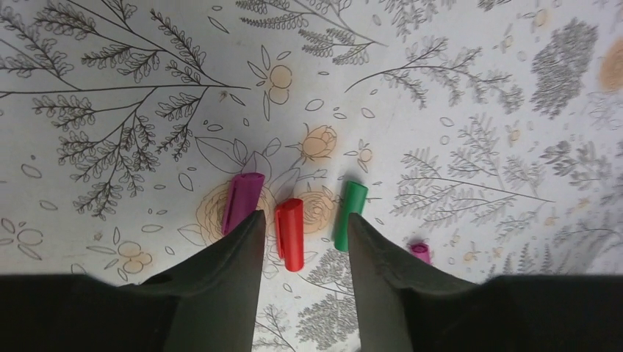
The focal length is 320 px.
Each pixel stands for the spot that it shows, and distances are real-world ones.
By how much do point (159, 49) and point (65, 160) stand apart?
58 mm

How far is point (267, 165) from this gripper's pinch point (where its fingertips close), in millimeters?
34

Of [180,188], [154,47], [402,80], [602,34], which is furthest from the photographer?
[602,34]

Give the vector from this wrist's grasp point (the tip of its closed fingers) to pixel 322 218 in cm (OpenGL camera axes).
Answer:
(0.7, -0.4, -3.1)

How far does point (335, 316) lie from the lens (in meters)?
0.214

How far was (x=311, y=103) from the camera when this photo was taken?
0.154 meters

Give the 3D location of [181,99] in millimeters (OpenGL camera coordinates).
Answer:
(-56, 34, -132)

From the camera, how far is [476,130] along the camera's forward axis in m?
0.200

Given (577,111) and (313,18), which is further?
(577,111)

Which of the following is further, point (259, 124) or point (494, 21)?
point (494, 21)

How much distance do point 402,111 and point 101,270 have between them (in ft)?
0.561

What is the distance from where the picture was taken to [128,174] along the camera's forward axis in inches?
5.32

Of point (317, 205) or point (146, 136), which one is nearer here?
point (146, 136)

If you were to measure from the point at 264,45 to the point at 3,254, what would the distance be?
5.47 inches

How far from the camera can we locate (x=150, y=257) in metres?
0.152

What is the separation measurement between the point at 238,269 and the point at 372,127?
0.362 feet

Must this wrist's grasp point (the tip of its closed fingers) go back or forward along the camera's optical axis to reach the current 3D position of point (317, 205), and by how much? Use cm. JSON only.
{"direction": "forward", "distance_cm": 2.7}

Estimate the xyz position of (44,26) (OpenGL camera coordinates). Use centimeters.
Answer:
(-9.3, 5.3, -10.8)

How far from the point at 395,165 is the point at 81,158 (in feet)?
0.506

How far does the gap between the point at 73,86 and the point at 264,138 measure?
0.251 feet

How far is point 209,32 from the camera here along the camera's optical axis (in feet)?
0.417

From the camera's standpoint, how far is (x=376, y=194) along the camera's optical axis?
0.620 feet

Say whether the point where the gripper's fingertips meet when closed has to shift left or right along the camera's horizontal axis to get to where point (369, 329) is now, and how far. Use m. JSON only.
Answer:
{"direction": "right", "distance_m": 0.019}

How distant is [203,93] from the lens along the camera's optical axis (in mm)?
135

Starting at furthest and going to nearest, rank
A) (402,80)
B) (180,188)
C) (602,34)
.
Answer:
(602,34) > (402,80) > (180,188)

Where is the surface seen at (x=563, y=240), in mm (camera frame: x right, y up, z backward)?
(234, -57, -291)

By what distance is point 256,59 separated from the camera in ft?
0.451
